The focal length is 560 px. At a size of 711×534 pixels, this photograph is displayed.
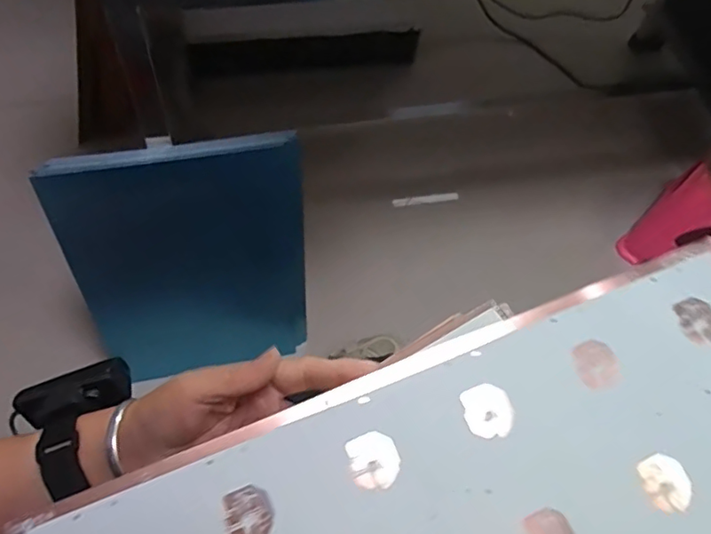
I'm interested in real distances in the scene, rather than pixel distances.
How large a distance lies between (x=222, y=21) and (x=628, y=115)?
2.889 feet

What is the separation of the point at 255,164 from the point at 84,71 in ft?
1.630

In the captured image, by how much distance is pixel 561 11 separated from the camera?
1381 millimetres

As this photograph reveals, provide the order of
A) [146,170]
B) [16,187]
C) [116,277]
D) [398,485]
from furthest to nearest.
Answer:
[16,187]
[116,277]
[146,170]
[398,485]

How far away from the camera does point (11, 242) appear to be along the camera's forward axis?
1.208 m

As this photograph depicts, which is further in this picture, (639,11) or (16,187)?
(639,11)

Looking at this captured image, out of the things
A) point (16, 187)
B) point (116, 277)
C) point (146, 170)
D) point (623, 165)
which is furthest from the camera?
point (623, 165)

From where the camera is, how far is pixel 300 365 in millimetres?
326

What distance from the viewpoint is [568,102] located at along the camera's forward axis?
1.285 metres

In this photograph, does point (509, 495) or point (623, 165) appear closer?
point (509, 495)

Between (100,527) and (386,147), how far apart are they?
0.987 m

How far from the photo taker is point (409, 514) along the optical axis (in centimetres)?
28.9

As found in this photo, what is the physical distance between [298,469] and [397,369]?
0.248ft

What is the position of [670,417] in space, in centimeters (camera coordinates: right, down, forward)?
(17.2, 8.2, 31.7)

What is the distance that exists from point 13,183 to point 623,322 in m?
1.207

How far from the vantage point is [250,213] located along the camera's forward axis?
30.51 inches

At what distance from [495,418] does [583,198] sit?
1067 mm

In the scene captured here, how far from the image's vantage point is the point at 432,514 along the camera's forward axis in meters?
0.290

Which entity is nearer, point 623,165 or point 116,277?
point 116,277

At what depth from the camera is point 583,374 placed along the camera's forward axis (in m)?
0.325

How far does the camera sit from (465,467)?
30.0cm

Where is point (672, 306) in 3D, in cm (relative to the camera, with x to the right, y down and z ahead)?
(18.5, 2.4, 34.0)

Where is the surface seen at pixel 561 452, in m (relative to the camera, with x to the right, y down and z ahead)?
(0.111, 0.100, 0.308)
